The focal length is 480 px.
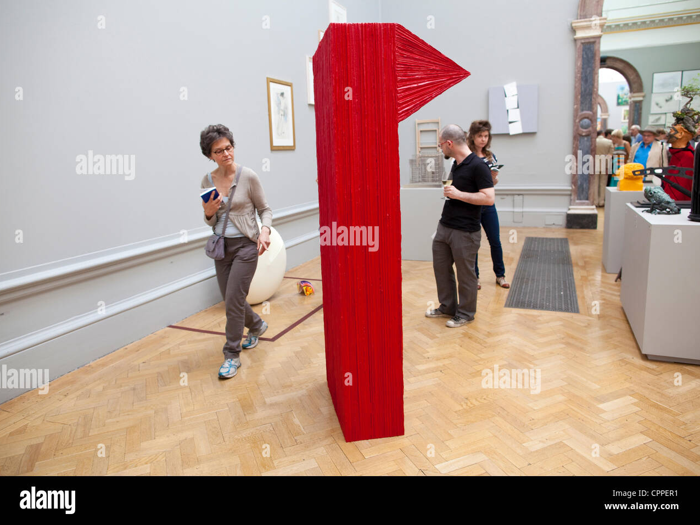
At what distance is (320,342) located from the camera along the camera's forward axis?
4.00 meters

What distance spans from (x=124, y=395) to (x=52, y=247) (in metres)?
1.25

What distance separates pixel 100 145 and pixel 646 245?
4227mm

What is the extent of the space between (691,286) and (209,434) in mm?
3213

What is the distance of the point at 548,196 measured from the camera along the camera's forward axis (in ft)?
30.7

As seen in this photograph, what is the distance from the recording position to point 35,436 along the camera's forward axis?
2751 millimetres

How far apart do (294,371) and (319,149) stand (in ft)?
5.26

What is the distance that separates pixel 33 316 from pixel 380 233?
2.67 meters

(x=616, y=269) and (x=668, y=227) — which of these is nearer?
(x=668, y=227)

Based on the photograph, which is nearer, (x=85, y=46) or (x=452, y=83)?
(x=452, y=83)

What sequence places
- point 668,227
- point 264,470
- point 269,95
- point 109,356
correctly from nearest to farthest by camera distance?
point 264,470, point 668,227, point 109,356, point 269,95

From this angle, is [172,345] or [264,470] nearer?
[264,470]

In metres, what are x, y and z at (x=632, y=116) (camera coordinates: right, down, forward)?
(9.01, -4.65, 15.20)

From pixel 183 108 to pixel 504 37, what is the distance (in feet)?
22.8

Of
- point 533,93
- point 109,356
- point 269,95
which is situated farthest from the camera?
point 533,93

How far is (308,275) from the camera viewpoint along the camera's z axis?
21.1 ft

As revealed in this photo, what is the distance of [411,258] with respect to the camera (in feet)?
22.6

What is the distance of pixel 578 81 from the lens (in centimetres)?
866

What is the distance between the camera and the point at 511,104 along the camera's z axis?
9185 mm

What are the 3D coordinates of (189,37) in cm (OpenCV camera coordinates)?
(-160, -225, 476)

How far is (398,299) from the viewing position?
2514mm

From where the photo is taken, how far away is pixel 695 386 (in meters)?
3.00

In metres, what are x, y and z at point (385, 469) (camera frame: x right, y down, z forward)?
(0.17, 1.00, 2.31)
